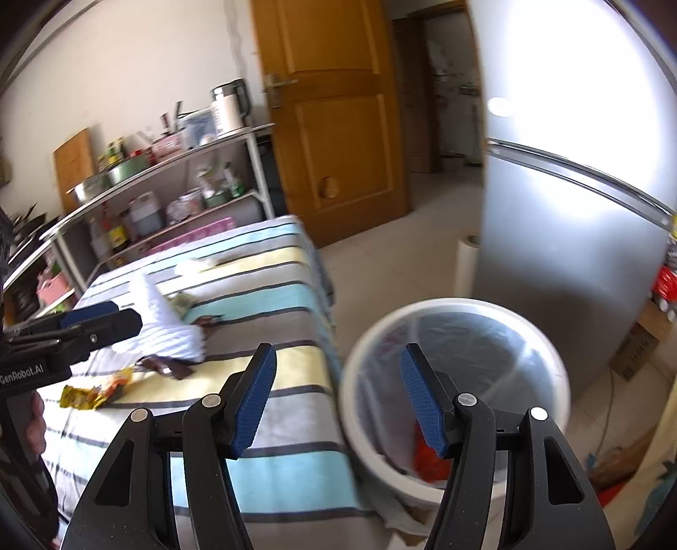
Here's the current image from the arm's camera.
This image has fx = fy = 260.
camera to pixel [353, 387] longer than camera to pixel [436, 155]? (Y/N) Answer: N.
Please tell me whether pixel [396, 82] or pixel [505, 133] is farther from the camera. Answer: Pixel [396, 82].
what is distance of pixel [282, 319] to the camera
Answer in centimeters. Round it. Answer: Approx. 27 cm.
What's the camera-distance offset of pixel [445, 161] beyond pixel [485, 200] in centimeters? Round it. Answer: Approx. 204 cm.
